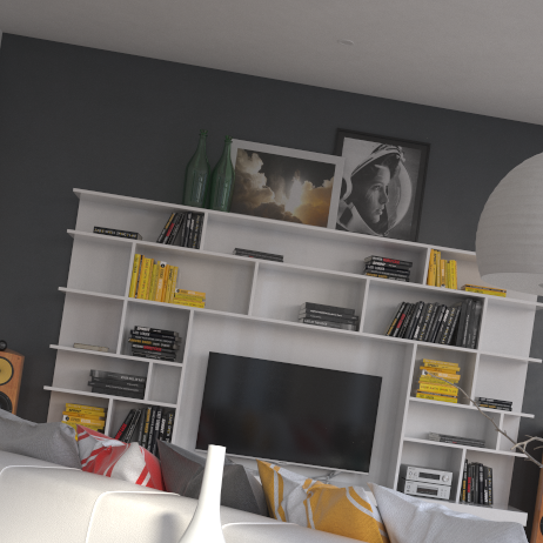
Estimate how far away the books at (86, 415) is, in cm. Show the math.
Edge pixels: (62, 411), (105, 419)
Actual size ≈ 27.2 cm
Size in the image = sqrt((105 - 62)^2 + (419 - 411)^2) = 44 px
Focal length ≈ 1040 px
Distance = focal length * actual size / size in the image = 1040 * 27.2 / 44 = 642.9 cm
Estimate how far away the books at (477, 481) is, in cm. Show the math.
Edge pixels: (476, 462), (478, 504)
Actual size ≈ 26.3 cm
Size in the image = sqrt((478 - 476)^2 + (504 - 462)^2) = 42 px
Distance = focal length * actual size / size in the image = 1040 * 26.3 / 42 = 651.2 cm
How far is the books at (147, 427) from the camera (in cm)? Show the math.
Edge pixels: (149, 406), (145, 448)
Actual size ≈ 26.0 cm
Size in the image = sqrt((149 - 145)^2 + (448 - 406)^2) = 42 px
Distance = focal length * actual size / size in the image = 1040 * 26.0 / 42 = 643.8 cm
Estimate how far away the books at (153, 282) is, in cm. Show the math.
Edge pixels: (155, 261), (152, 300)
Actual size ≈ 24.1 cm
Size in the image = sqrt((155 - 152)^2 + (300 - 261)^2) = 39 px
Distance = focal length * actual size / size in the image = 1040 * 24.1 / 39 = 642.7 cm
